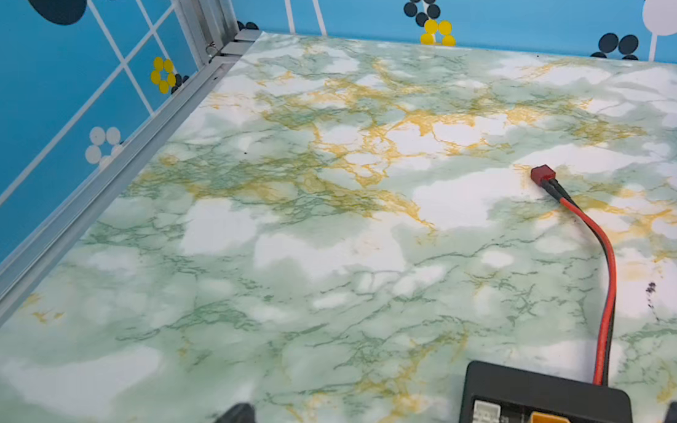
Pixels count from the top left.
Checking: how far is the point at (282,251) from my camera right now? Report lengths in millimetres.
254 mm.
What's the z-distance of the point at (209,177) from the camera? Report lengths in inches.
12.1 in.
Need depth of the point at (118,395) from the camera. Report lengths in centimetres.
21.6 cm.
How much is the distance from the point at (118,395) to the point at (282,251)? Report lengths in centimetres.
9.1 cm.
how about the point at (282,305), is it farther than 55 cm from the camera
Nope.
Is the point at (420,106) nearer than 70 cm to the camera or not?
Yep.
